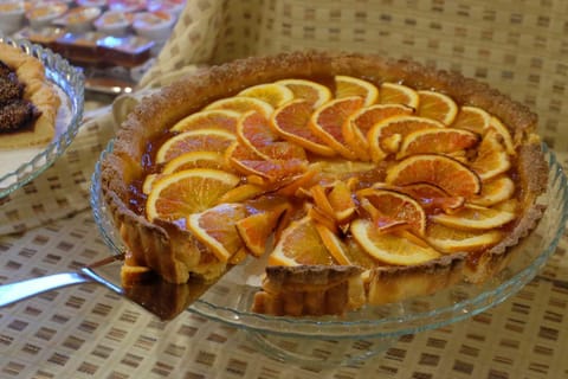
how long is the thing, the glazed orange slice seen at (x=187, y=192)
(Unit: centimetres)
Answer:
Approx. 6.2cm
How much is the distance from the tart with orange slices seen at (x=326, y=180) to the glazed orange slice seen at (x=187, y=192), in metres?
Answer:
Approx. 0.090m
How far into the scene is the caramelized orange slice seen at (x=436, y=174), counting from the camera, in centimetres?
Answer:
Approx. 73.9cm
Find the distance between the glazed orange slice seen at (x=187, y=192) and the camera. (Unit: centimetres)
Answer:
Approx. 72.5cm
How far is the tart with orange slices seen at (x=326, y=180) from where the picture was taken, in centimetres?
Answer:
Approx. 74.0cm
